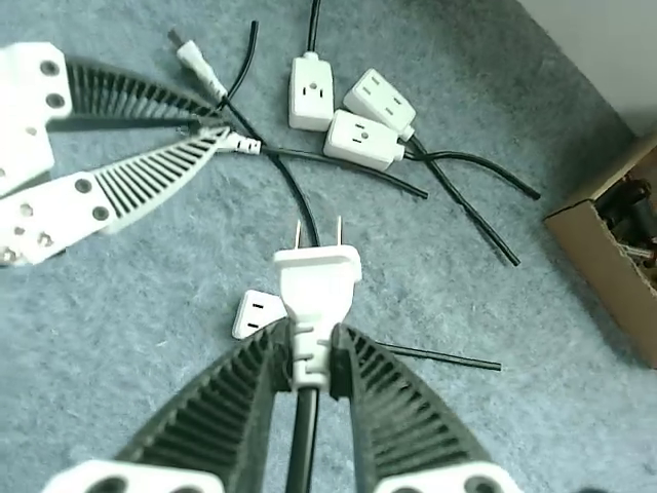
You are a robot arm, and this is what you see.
The white outlet socket at column 258, row 311 sits 27.4 cm from the camera.
The distance separating the white outlet socket at column 258, row 311 and the white two-prong plug at column 315, row 271 is roughly 16.3 cm.
The estimated depth of the white two-prong plug at column 315, row 271 from the camera is 11.9 cm.
The range from the camera to the surface at column 302, row 287 is 11.8 cm.
The surface at column 551, row 440 lies at a distance from the surface at column 513, row 87 of about 28.6 cm.
